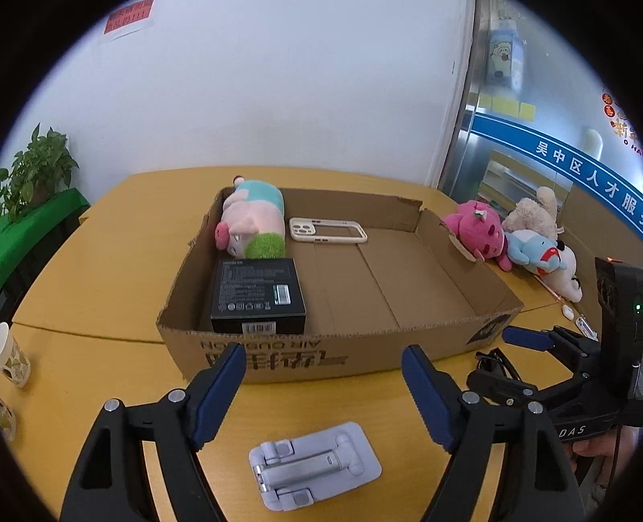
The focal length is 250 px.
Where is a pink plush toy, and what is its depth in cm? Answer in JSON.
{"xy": [476, 227], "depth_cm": 49.4}
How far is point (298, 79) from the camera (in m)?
0.63
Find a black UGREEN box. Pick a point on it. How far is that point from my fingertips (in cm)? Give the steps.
Where the fingertips would meet: at (322, 342), depth ≈ 13.1 cm
Black UGREEN box: at (257, 298), depth ≈ 25.4 cm
Ahead = object depth - fingertip depth = 25.4 - 13.1 = 12.3 cm
Right of the fingertips ≈ -6.8 cm
Down from the fingertips ≈ -1.4 cm
Distance = √(ahead² + right² + down²) = √(12.3² + (-6.8)² + (-1.4)²) = 14.1 cm
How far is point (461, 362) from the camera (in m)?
0.28
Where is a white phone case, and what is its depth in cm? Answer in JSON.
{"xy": [302, 227], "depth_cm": 46.5}
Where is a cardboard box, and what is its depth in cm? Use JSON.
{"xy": [385, 294], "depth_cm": 36.2}
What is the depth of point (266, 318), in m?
0.24
